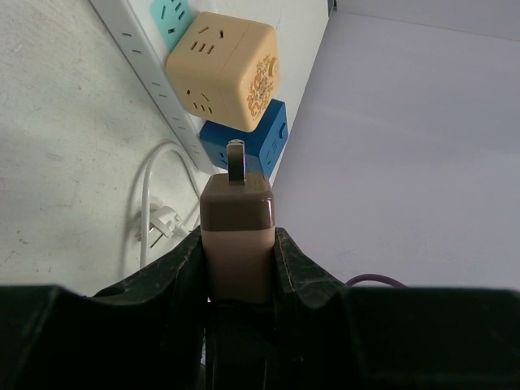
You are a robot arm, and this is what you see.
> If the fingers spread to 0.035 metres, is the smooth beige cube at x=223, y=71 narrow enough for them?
No.
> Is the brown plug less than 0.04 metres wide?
Yes.
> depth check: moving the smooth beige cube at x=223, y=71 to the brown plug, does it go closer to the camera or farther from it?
Closer.
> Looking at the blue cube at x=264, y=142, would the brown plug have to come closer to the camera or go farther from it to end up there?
Farther.
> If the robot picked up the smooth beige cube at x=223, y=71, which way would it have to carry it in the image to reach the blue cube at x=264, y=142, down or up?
Down.
